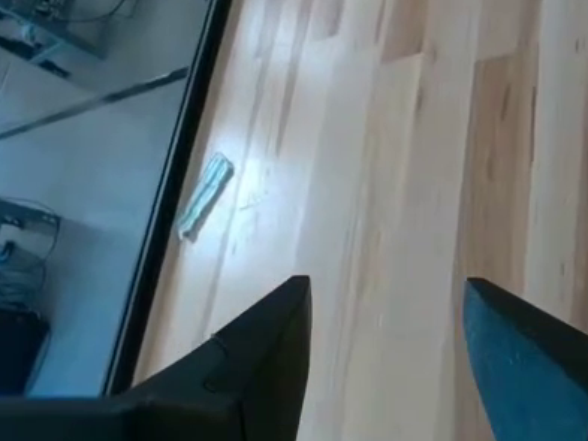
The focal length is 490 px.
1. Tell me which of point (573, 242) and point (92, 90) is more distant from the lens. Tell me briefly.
Point (92, 90), I'd say.
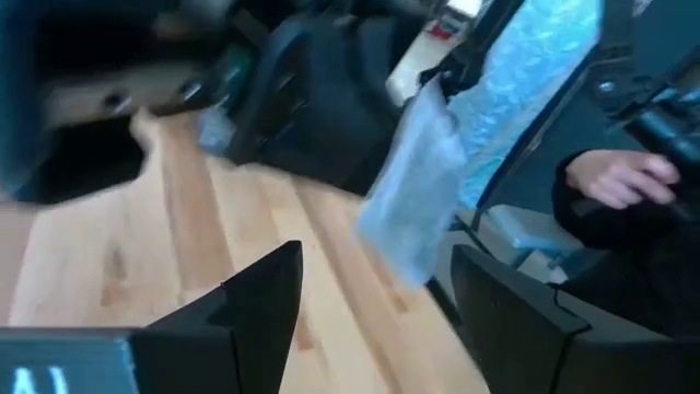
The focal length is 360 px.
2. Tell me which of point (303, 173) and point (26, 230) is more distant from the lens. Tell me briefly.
Point (26, 230), I'd say.
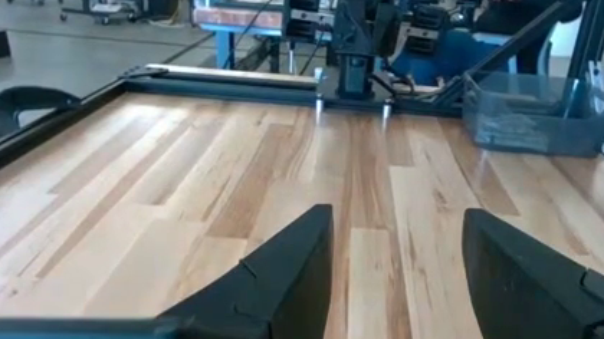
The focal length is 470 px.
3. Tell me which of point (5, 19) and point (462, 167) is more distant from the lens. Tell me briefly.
Point (5, 19), I'd say.
